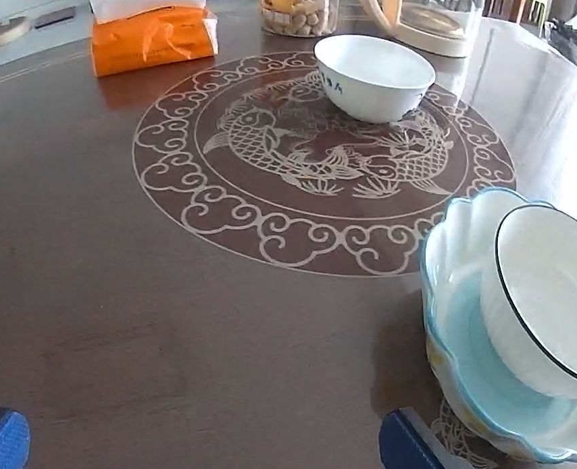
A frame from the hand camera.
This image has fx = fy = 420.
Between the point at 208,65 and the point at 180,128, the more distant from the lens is the point at 208,65.
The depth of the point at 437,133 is 386 mm.
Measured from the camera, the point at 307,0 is 479 mm away.
